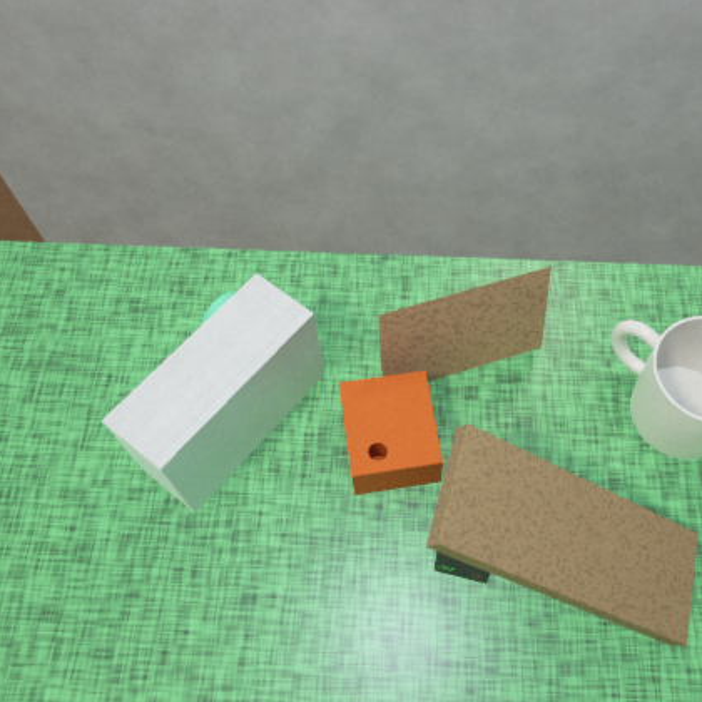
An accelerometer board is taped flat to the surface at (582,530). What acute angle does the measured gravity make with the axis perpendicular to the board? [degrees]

29°

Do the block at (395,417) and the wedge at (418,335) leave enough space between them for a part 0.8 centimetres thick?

No

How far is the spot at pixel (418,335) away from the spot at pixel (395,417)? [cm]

5.7 centimetres

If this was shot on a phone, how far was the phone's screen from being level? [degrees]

29°

